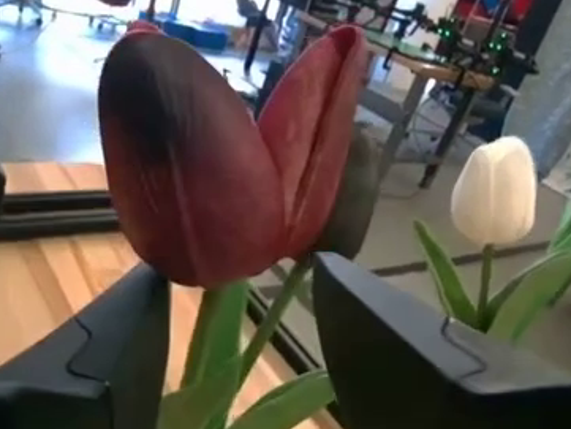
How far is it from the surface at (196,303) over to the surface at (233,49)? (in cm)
473.2 cm
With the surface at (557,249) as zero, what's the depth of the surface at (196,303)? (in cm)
22.7 cm
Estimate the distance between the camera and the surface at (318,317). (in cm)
10.3 cm
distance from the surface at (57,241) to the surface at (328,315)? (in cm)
55.0 cm
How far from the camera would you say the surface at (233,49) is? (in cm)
495.9 cm
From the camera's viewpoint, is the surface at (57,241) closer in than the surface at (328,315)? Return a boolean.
false
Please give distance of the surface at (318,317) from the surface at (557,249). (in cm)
28.7 cm
